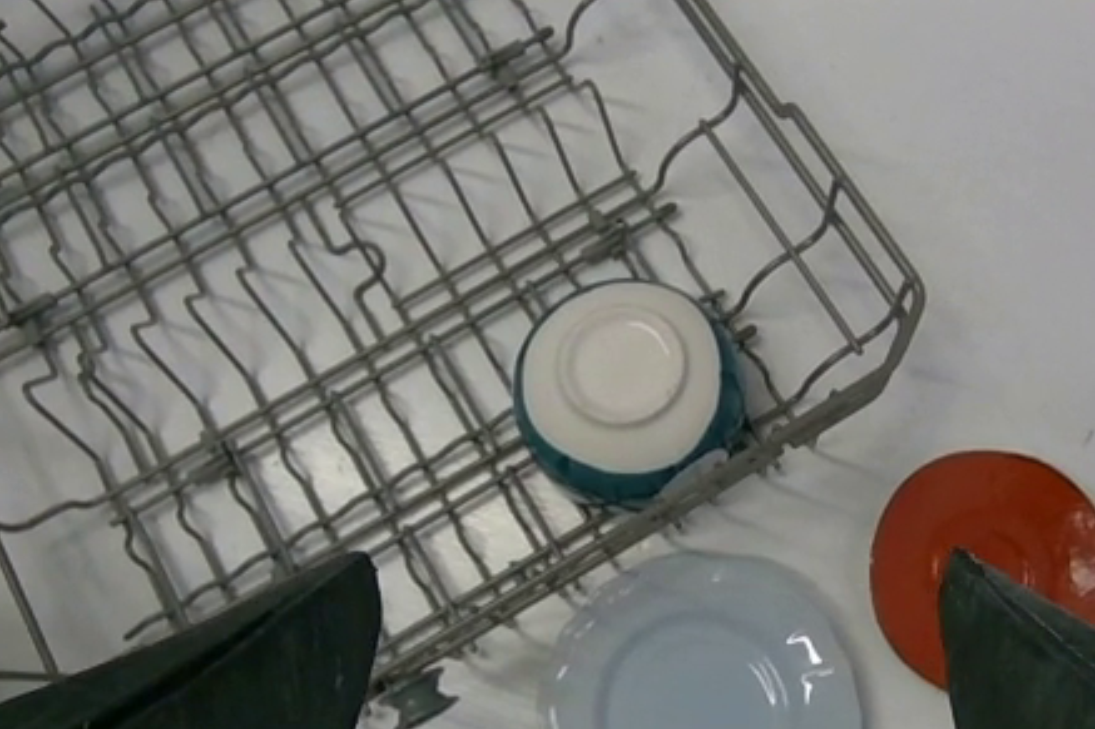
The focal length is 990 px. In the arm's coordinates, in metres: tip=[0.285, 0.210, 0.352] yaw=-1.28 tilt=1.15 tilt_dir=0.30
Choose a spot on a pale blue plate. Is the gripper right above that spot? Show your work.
Pale blue plate: at (700, 700)
Spot straight below the gripper: (709, 684)
Offset right in the image ≈ -0.004 m
Offset up in the image ≈ -0.007 m
Image right, in the arm's axes = (cos(yaw), sin(yaw)) = (cos(-1.28), sin(-1.28)) = (0.287, -0.958)
Image up, in the arm's axes = (-sin(yaw), cos(yaw)) = (0.958, 0.287)
Move = offset right × image right + offset up × image up = -0.004 × (0.287, -0.958) + (-0.007) × (0.958, 0.287) = (-0.008, 0.002) m
New position = tip + move = (0.285, 0.210) + (-0.008, 0.002) = (0.277, 0.212) m
Length of the move = √((-0.008)² + 0.002²) = 0.008 m
Lined up (within 0.02 m)? 0.008 < 0.02, so yes
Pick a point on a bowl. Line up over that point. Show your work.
Bowl: at (627, 377)
Spot straight below the gripper: (709, 684)
Offset right in the image ≈ -0.034 m
Offset up in the image ≈ 0.131 m
Image right, in the arm's axes = (cos(yaw), sin(yaw)) = (cos(-1.28), sin(-1.28)) = (0.287, -0.958)
Image up, in the arm's axes = (-sin(yaw), cos(yaw)) = (0.958, 0.287)
Move = offset right × image right + offset up × image up = -0.034 × (0.287, -0.958) + 0.131 × (0.958, 0.287) = (0.116, 0.070) m
New position = tip + move = (0.285, 0.210) + (0.116, 0.070) = (0.401, 0.280) m
Length of the move = √(0.116² + 0.070²) = 0.135 m
Lined up to begin with (within 0.02 m)? 0.135 ≥ 0.02, so no
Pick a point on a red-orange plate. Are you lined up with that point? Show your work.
Red-orange plate: at (1001, 507)
Spot straight below the gripper: (709, 684)
Offset right in the image ≈ 0.144 m
Offset up in the image ≈ 0.085 m
Image right, in the arm's axes = (cos(yaw), sin(yaw)) = (cos(-1.28), sin(-1.28)) = (0.287, -0.958)
Image up, in the arm's axes = (-sin(yaw), cos(yaw)) = (0.958, 0.287)
Move = offset right × image right + offset up × image up = 0.144 × (0.287, -0.958) + 0.085 × (0.958, 0.287) = (0.123, -0.114) m
New position = tip + move = (0.285, 0.210) + (0.123, -0.114) = (0.408, 0.096) m
Length of the move = √(0.123² + (-0.114)²) = 0.168 m
Lined up (within 0.02 m)? 0.168 ≥ 0.02, so no
